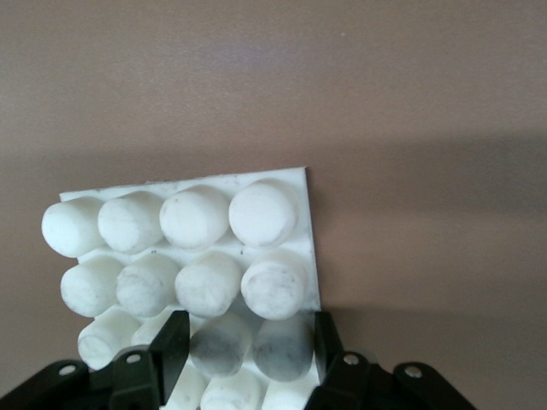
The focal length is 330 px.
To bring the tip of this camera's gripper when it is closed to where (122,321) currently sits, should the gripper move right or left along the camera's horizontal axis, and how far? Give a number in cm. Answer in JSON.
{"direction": "left", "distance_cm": 6.8}

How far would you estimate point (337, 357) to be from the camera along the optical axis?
0.372ft

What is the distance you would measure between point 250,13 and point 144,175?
90 millimetres

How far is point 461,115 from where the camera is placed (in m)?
0.126

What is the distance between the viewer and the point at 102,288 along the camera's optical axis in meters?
0.160

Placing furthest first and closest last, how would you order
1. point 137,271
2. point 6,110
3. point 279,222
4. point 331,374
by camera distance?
1. point 6,110
2. point 137,271
3. point 279,222
4. point 331,374

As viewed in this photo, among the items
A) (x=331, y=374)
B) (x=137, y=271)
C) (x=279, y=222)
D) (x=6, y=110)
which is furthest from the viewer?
(x=6, y=110)

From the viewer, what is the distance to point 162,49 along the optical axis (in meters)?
0.147

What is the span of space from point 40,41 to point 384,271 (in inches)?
7.77

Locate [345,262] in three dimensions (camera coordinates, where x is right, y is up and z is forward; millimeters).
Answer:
(32, -26, 151)

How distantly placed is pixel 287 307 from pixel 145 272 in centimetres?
6.7

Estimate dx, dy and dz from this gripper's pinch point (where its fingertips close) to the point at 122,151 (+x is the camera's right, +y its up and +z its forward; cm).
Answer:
(-6.6, 8.7, 0.1)

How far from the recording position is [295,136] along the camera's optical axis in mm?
143

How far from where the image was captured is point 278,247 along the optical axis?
14.9 centimetres

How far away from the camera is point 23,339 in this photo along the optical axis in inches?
8.53

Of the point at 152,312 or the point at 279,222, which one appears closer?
the point at 279,222

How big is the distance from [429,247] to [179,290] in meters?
0.111

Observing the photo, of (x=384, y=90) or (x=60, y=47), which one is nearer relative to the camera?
(x=384, y=90)

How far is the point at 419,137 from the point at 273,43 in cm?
7.0

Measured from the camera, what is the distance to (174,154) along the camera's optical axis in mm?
158

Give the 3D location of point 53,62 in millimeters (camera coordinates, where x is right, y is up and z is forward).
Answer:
(-110, 71, 162)

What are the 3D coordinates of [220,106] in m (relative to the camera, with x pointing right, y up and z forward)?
(-0.024, 0.045, 0.147)

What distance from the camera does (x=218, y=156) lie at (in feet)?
0.503

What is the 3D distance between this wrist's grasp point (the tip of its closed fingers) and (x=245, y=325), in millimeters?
5

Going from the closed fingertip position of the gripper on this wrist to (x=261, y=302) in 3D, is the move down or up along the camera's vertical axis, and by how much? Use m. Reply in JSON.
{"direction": "up", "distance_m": 0.019}

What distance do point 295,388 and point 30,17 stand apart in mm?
218
